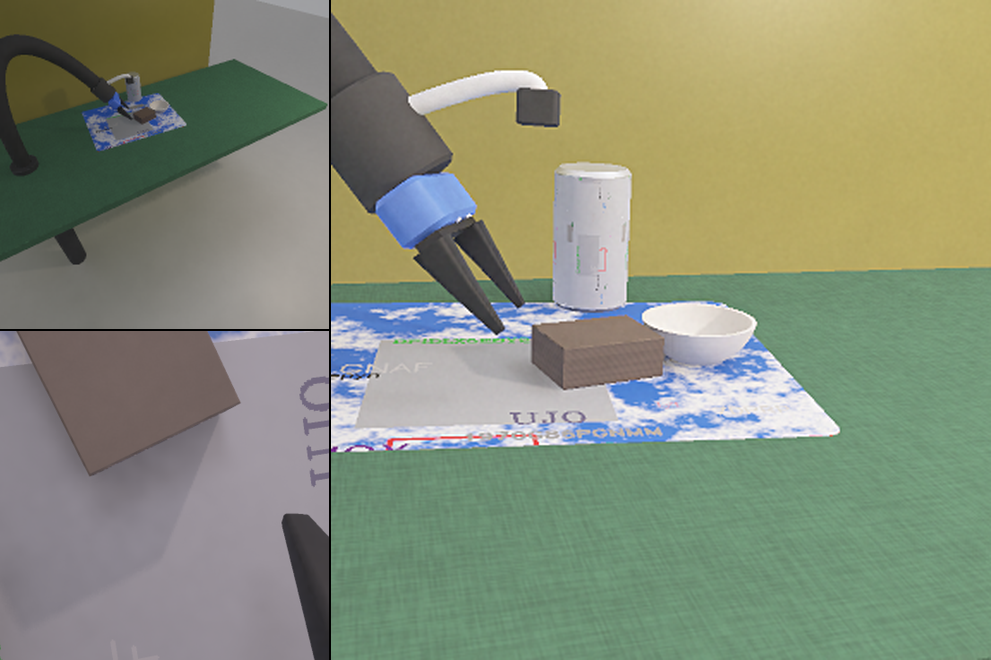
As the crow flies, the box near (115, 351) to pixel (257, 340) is 6.9 cm.
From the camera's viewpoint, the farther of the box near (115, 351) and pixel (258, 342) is pixel (258, 342).
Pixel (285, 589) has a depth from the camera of 17.8 cm.
